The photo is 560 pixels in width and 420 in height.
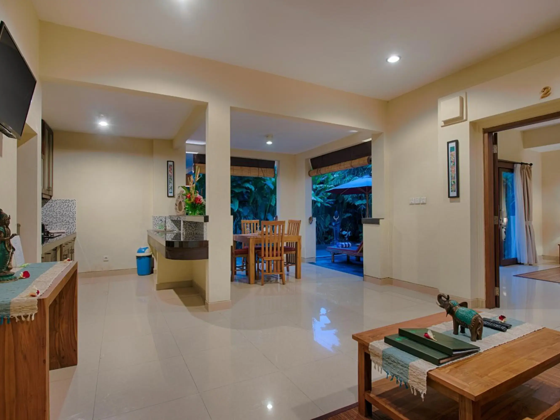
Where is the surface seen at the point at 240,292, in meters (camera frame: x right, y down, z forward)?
(-0.59, 1.21, 4.46)

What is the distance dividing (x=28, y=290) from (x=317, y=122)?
374 cm

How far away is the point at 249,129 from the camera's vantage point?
5.52m

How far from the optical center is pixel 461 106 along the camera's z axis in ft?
12.1

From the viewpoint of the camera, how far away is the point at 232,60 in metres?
3.53

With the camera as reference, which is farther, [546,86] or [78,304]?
[78,304]

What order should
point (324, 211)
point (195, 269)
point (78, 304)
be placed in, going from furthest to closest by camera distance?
1. point (324, 211)
2. point (195, 269)
3. point (78, 304)

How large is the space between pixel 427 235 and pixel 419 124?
1583mm

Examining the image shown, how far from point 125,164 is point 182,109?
7.55 feet

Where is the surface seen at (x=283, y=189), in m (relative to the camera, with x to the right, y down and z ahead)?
(0.09, -0.51, 7.69)

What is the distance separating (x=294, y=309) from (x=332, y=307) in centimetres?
47

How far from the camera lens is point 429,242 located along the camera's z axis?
4.31 metres

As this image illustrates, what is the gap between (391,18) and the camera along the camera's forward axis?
2785mm

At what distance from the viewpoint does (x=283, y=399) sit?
6.03 ft

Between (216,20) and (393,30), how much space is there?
66.5 inches

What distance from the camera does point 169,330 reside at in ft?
9.72

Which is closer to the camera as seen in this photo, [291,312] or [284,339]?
[284,339]

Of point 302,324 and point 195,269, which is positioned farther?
point 195,269

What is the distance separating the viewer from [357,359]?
7.82 feet

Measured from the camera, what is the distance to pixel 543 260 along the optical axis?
23.3 ft

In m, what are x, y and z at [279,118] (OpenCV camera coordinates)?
(-0.01, -1.22, 4.05)

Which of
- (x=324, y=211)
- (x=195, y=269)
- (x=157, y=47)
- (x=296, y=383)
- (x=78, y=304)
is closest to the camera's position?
(x=296, y=383)

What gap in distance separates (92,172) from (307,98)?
4177mm
